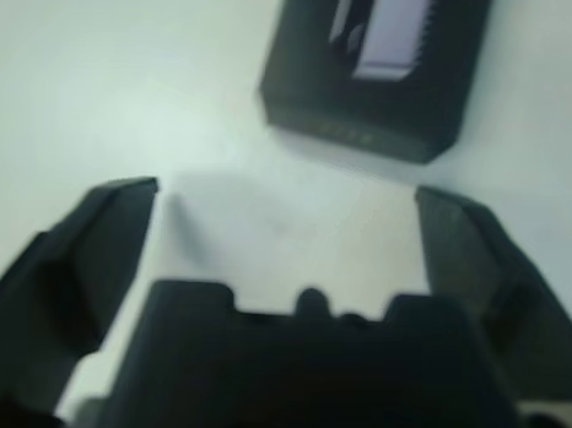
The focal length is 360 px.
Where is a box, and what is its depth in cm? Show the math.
Location: (371, 65)
Edges: (285, 1), (479, 49)
Span in the image = √((479 − 285)² + (49 − 1)²) = 200 px
True span ≈ 5.8 cm
Depth = focal length × true span / span in the image = 360 × 5.8 / 200 = 10.4 cm
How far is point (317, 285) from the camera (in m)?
0.122
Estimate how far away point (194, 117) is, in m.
0.126
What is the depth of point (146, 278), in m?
0.122
